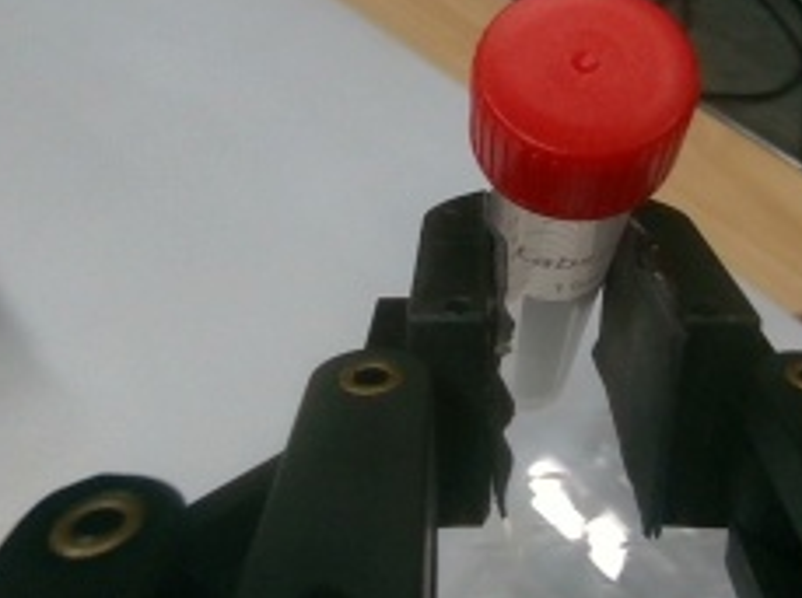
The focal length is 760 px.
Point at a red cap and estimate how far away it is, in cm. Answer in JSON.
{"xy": [586, 61], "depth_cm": 5.9}
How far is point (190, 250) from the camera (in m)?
0.320
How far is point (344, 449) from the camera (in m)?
0.060
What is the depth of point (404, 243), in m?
0.325
